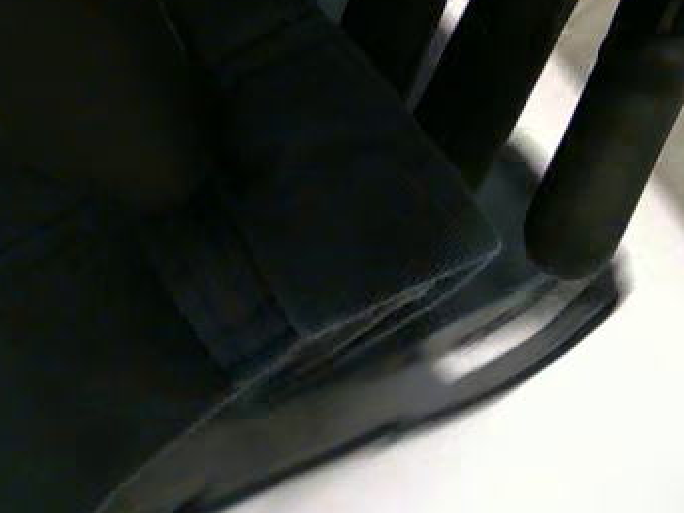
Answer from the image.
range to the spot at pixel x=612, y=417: 30.2 cm.
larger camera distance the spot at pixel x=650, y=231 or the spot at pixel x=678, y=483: The spot at pixel x=650, y=231.
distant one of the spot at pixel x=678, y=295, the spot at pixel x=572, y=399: The spot at pixel x=678, y=295.
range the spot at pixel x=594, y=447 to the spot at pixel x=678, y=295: 23.1 cm.
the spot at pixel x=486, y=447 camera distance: 23.6 cm.
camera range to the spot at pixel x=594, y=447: 27.8 cm.
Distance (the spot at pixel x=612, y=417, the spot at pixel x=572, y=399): 2.5 cm.
